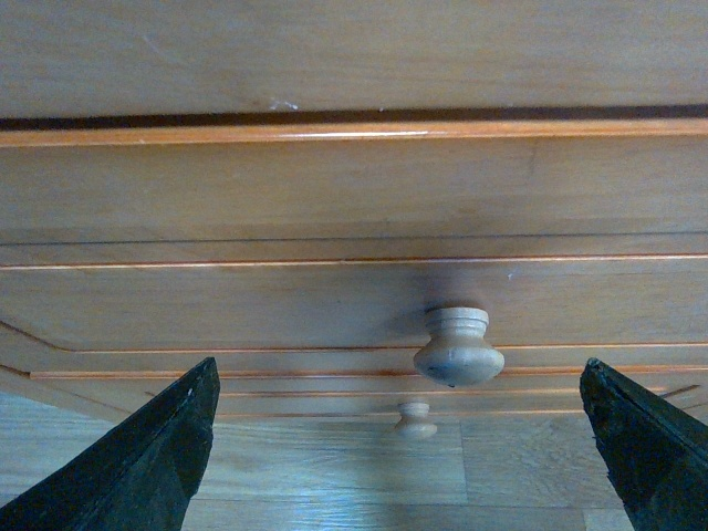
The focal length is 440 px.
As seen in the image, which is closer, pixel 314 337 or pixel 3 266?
pixel 3 266

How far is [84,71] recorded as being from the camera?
0.06 m

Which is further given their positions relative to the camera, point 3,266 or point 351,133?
point 3,266

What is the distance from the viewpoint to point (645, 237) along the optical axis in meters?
0.09

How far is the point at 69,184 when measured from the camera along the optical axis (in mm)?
72

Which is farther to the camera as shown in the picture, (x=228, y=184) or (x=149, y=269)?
(x=149, y=269)

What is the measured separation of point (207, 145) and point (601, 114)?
5.8 cm

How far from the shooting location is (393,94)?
0.06 metres

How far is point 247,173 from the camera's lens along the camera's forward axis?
0.230 ft

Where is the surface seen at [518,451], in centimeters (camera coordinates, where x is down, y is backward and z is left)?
(17.3, -41.8, -15.6)

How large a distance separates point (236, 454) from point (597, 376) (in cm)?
40.2

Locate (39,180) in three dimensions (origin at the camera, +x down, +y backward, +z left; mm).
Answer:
(-15, -72, 52)

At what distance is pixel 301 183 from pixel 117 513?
0.187 ft

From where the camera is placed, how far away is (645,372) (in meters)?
0.19

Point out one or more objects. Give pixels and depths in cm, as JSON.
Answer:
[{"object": "round knob", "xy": [459, 349], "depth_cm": 10.5}]

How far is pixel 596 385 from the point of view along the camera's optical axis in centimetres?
9.2

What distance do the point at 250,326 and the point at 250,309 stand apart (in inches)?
0.63

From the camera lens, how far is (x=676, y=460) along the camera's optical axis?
0.07m
